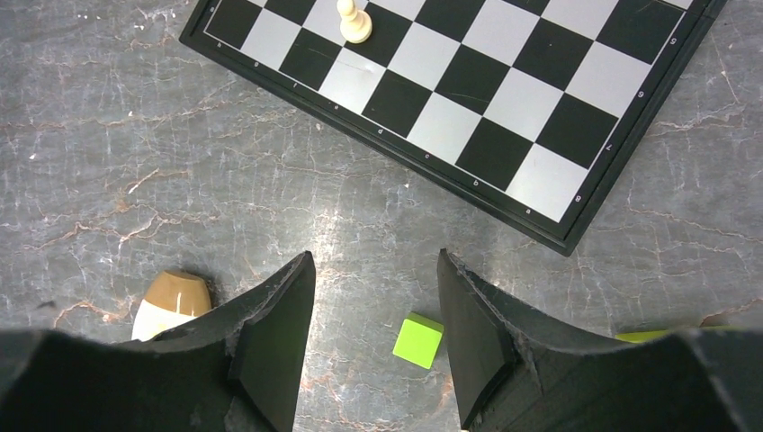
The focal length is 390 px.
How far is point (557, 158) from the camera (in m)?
0.23
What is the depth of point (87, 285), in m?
0.32
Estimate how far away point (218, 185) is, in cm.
30.2
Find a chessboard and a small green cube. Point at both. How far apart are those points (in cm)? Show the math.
Chessboard: pixel (504, 92), depth ≈ 24.2 cm
Small green cube: pixel (419, 337), depth ≈ 24.0 cm
Offset in the image plane ≈ 16.1 cm
Depth offset = 24.2 − 24.0 = 0.2 cm
Straight-line distance = √(offset in the image plane² + depth offset²) = √(16.1² + 0.2²) = 16.1 cm
